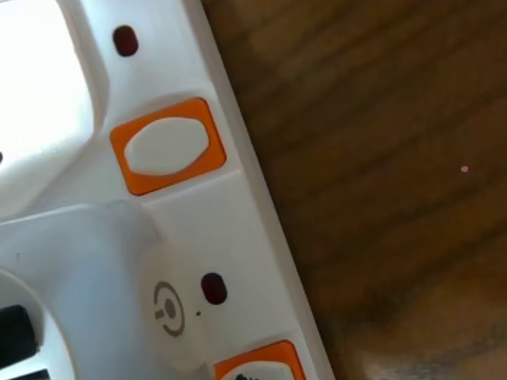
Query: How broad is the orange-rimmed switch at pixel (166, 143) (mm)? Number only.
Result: 15
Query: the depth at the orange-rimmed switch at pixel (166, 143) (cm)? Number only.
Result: 9.8
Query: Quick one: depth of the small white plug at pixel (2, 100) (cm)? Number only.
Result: 10.4
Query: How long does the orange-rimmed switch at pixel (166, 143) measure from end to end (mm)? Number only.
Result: 22
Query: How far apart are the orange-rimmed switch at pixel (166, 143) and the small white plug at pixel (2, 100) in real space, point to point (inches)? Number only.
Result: 1.6
